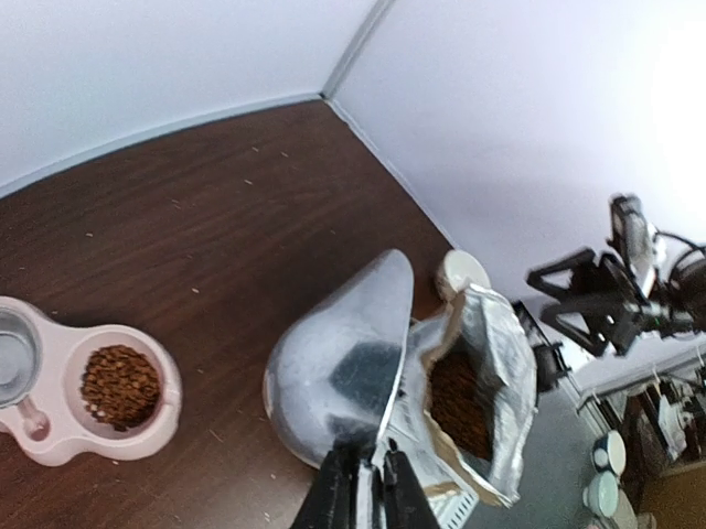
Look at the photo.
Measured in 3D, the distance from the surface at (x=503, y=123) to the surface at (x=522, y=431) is 59 cm.
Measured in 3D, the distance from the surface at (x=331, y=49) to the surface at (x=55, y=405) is 83 cm.
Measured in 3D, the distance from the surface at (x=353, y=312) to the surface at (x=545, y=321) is 26 cm.
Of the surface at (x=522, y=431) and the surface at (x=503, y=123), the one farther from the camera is the surface at (x=503, y=123).
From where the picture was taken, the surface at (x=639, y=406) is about 105 cm away.
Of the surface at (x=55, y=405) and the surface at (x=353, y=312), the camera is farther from the surface at (x=55, y=405).
